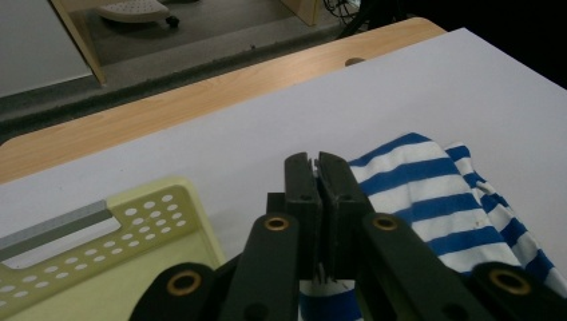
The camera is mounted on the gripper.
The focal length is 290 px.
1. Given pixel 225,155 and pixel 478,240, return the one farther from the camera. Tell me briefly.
Pixel 225,155, I'd say.
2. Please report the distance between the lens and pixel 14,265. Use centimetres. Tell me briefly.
Roughly 27.2 cm.
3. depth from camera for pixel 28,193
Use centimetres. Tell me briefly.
Approximately 31.5 cm.
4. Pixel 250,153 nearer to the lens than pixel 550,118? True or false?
true
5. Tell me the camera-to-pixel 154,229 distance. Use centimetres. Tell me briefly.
Roughly 26.7 cm.
